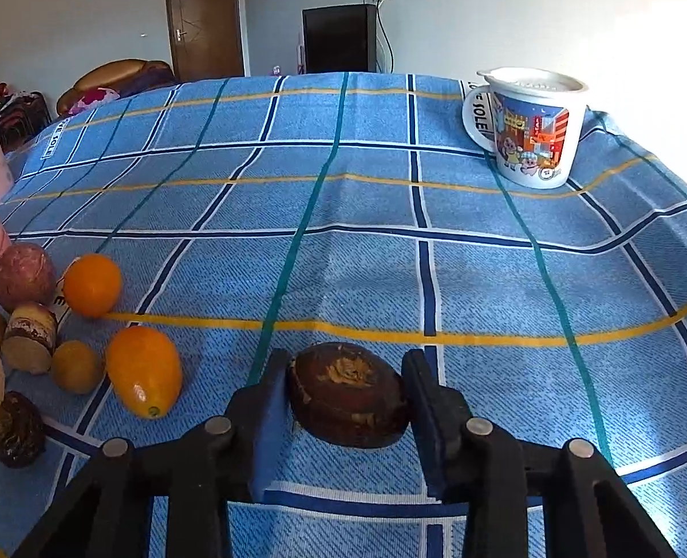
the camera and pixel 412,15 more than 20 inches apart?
yes
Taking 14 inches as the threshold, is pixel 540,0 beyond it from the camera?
yes
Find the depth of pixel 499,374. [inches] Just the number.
5.6
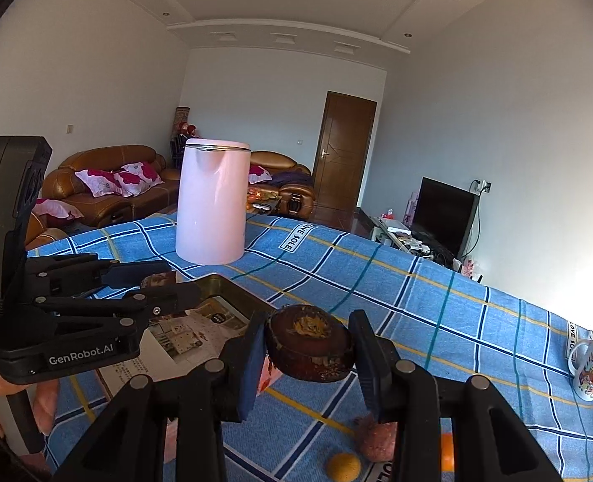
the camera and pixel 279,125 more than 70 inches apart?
yes
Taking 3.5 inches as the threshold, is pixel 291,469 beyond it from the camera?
yes
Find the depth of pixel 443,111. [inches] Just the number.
76.3
